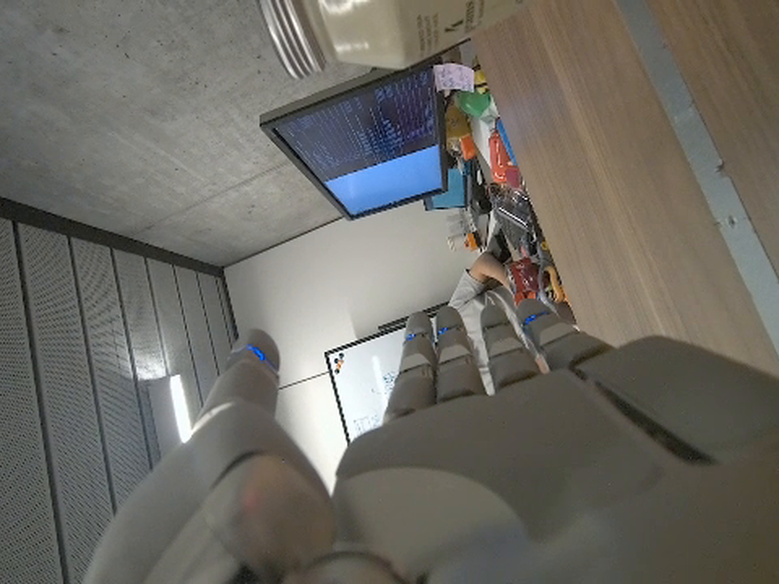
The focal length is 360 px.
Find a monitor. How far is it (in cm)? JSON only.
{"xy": [357, 135], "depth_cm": 84.2}
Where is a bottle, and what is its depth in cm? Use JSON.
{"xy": [380, 33], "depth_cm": 14.3}
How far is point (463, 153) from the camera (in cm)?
133.4
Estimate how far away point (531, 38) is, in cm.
32.1
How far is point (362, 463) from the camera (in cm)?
7.4
